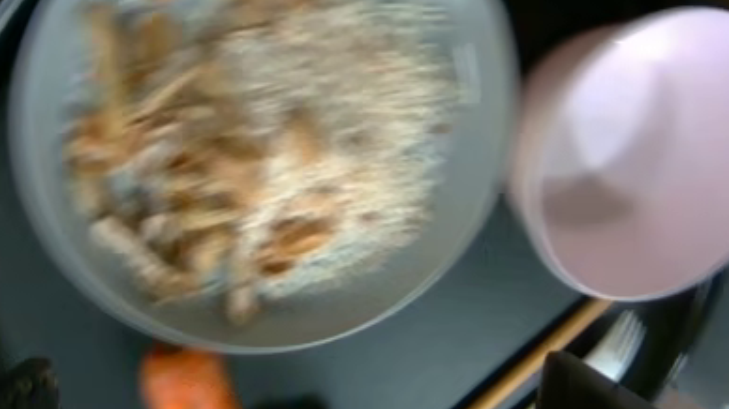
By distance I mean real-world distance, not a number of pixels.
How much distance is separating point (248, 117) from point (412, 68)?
71 millimetres

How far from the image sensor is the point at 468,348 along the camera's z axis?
0.312 m

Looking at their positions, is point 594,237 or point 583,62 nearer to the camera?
point 583,62

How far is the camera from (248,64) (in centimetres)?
21.2

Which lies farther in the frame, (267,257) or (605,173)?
(605,173)

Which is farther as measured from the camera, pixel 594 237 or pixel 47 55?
pixel 594 237

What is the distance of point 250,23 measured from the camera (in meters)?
0.212

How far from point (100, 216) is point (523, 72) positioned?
185 millimetres

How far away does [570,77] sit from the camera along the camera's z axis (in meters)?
0.229

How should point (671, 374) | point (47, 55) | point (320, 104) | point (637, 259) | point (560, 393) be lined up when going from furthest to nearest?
point (671, 374)
point (637, 259)
point (320, 104)
point (47, 55)
point (560, 393)

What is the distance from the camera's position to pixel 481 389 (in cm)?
32.4

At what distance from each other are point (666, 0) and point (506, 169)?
0.337ft

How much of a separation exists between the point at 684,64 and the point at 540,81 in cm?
7.3

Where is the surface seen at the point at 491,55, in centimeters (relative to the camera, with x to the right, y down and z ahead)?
(4.9, -5.9, 24.3)

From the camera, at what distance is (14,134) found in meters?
0.193

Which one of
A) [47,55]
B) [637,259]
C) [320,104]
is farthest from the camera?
[637,259]

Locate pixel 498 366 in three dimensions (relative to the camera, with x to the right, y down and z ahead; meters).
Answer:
(0.067, 0.082, 0.322)

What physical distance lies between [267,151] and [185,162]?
31 millimetres

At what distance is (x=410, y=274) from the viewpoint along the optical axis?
27.0 cm

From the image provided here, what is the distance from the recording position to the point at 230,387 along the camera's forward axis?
279 millimetres

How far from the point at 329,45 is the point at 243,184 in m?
0.061

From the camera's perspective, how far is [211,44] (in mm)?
210

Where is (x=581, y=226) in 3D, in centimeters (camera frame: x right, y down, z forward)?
(9.8, 0.9, 29.0)
